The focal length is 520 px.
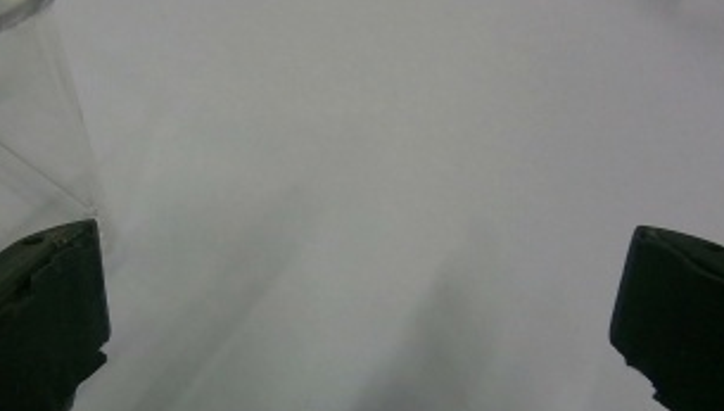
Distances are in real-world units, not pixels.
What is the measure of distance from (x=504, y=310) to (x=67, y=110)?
0.150 m

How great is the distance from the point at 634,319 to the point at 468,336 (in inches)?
2.58

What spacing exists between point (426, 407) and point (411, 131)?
0.096 metres

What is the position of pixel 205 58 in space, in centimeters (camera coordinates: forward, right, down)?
(18.5, -5.7, -5.4)

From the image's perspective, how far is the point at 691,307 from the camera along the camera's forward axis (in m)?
0.078

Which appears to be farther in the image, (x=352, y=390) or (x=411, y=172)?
(x=411, y=172)

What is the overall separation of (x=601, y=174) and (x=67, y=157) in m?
0.185

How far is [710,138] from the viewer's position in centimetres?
22.7

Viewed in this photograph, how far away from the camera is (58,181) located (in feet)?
0.469

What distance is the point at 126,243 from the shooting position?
0.454ft

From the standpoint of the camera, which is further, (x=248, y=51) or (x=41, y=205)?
(x=248, y=51)

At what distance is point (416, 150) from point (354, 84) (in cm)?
3.6

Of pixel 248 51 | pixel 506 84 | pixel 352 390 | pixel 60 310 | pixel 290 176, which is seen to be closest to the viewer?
pixel 60 310

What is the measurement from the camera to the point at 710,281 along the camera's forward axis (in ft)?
0.248

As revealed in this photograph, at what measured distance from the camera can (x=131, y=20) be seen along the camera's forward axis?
0.611 ft

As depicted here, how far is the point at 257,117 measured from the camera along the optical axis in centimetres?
17.5

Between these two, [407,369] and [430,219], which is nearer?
[407,369]

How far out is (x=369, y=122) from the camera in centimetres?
18.7

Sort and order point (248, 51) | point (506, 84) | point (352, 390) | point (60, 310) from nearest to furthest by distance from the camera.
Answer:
point (60, 310) → point (352, 390) → point (248, 51) → point (506, 84)

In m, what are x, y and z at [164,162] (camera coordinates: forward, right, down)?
(0.156, -0.061, -0.013)

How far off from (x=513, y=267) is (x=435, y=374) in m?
0.046

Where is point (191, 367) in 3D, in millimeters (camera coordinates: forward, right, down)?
(125, -43, 41)

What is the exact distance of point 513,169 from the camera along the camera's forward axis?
19.1 cm
